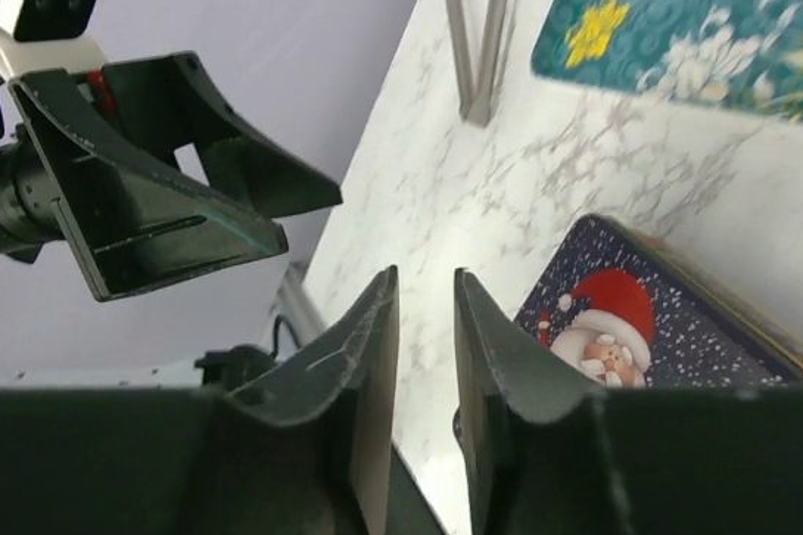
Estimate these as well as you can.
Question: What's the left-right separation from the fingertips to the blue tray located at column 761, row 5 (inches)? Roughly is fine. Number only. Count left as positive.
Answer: -8

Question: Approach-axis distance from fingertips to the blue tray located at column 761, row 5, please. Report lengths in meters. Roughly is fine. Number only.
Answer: 0.22

